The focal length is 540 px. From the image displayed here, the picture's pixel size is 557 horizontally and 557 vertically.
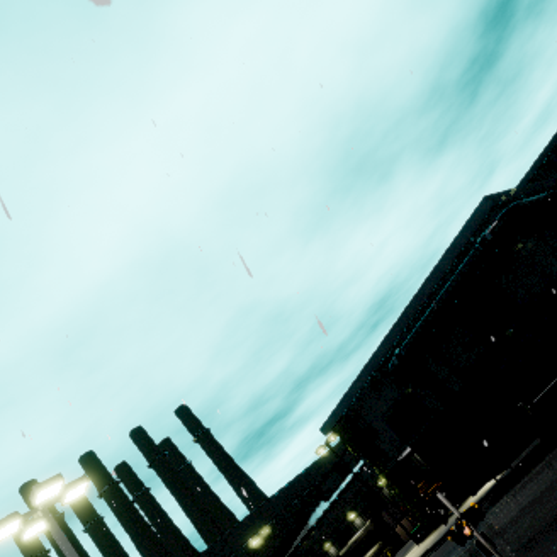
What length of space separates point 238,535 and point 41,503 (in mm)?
59390

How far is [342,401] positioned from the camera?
39358mm

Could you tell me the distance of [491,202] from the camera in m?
28.8

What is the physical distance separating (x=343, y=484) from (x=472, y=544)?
3488 centimetres

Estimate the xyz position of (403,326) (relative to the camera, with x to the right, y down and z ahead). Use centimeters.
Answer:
(835, 310, 3446)

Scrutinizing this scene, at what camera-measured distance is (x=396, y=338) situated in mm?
35014

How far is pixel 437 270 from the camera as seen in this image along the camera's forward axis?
105 ft

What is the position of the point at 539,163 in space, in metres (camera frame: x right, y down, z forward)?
(27.91, -12.18, 53.64)

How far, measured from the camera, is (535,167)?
53.9 metres

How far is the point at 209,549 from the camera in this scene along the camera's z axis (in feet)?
219

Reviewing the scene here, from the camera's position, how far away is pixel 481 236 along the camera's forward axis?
95.6ft

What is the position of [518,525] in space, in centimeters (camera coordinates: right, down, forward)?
(862, 874, 1847)

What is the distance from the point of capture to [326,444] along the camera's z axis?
42.5 metres

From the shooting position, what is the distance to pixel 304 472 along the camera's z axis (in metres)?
79.1
